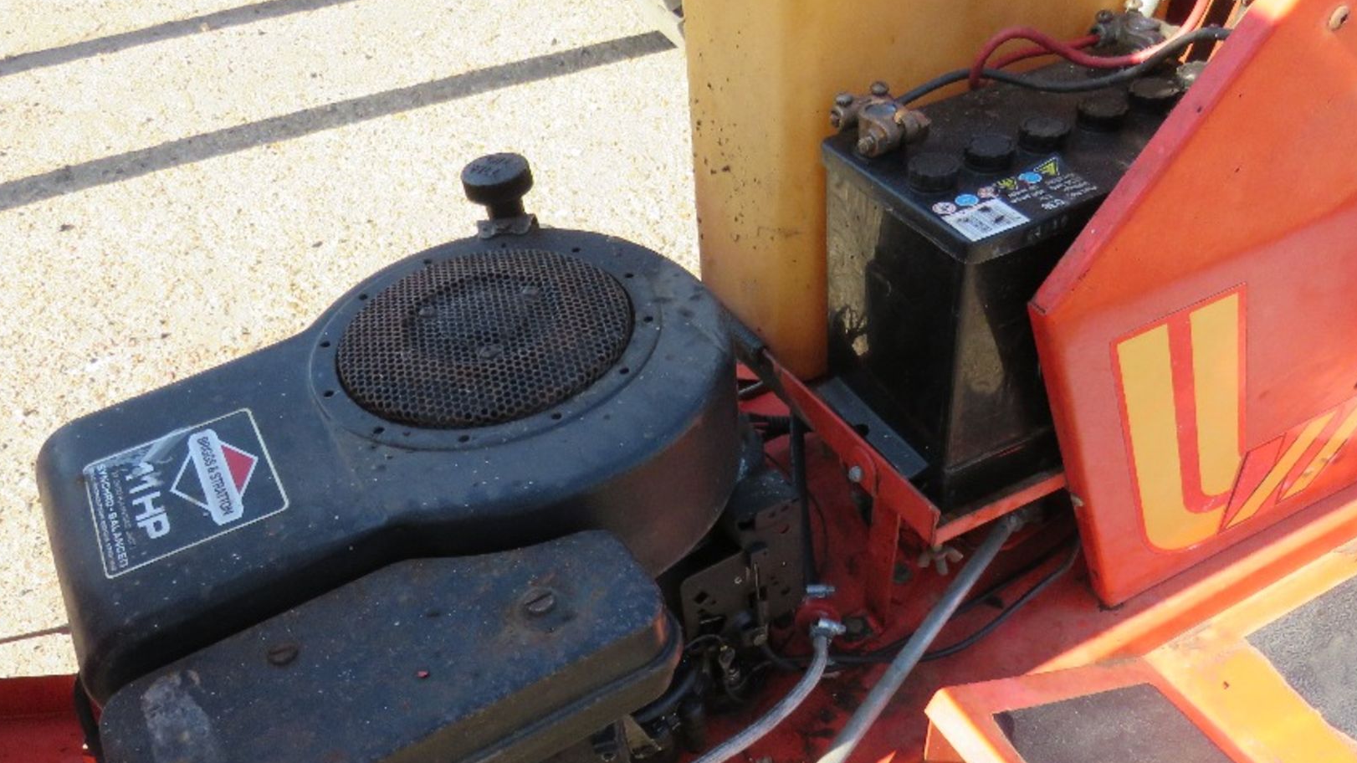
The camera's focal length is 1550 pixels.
Measured from the camera, the battery at pixel (x=965, y=272) is 86.2cm away.
Measured from the camera, the surface at (x=659, y=427) is 81.5cm away.
The distance between the lens and the black engine cover at pixel (x=396, y=446) is 80.4cm.
The image puts the mesh air intake grille at pixel (x=483, y=340) at a depth of 85.4cm.
From where the picture was taken, the surface at (x=448, y=652) is about 73.4cm away.
The range from the camera to the surface at (x=280, y=561) is 75.8cm.
The direct distance between the battery at pixel (x=965, y=272) and the surface at (x=659, y=427) works out to 19.7cm.
